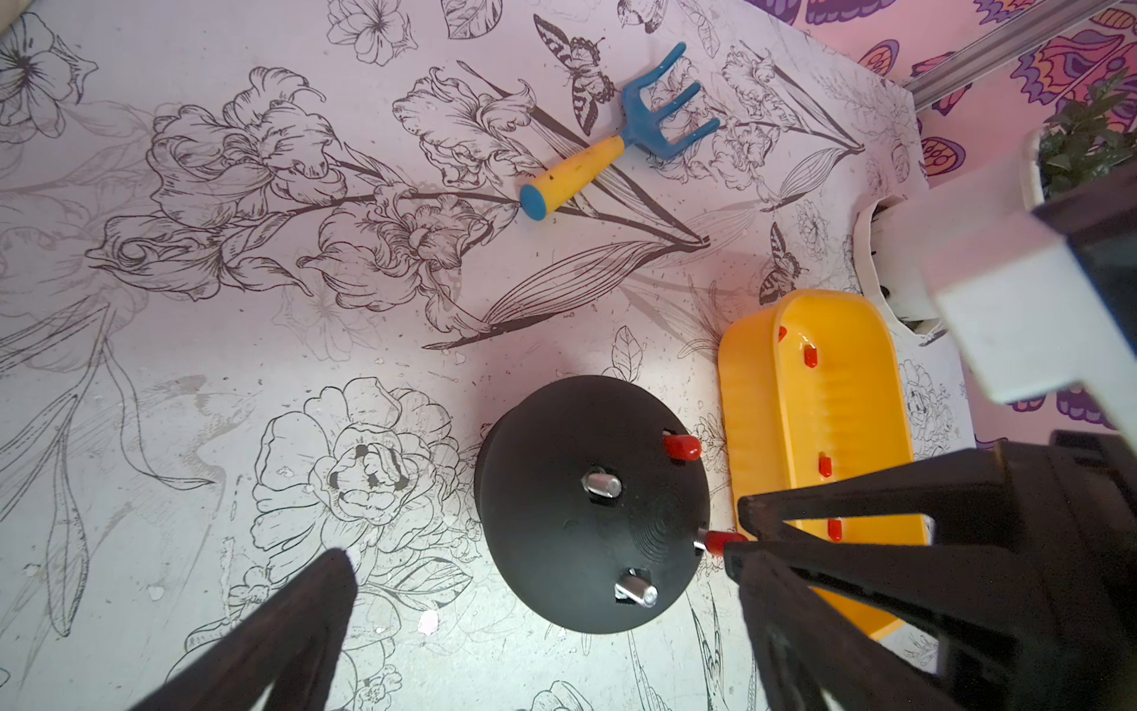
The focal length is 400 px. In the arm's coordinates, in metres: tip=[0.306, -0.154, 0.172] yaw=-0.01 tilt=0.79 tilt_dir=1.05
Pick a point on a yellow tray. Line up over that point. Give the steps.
Yellow tray: at (799, 413)
Going straight down, the gripper lands at: (431, 492)
Error right in the image ≈ 0.347 m
Error up in the image ≈ 0.047 m
Image right, in the arm's axes = (cos(yaw), sin(yaw)) = (cos(-0.01), sin(-0.01)) = (1.000, -0.010)
Image up, in the arm's axes = (-sin(yaw), cos(yaw)) = (0.010, 1.000)
Move = error right × image right + error up × image up = 0.347 × (1.000, -0.010) + 0.047 × (0.010, 1.000) = (0.347, 0.044) m
Goal = tip + move = (0.306, -0.154) + (0.347, 0.044) = (0.653, -0.110) m
Length of the move = √(0.347² + 0.044²) = 0.350 m
Lined up already (within 0.02 m)? 0.350 ≥ 0.02, so no
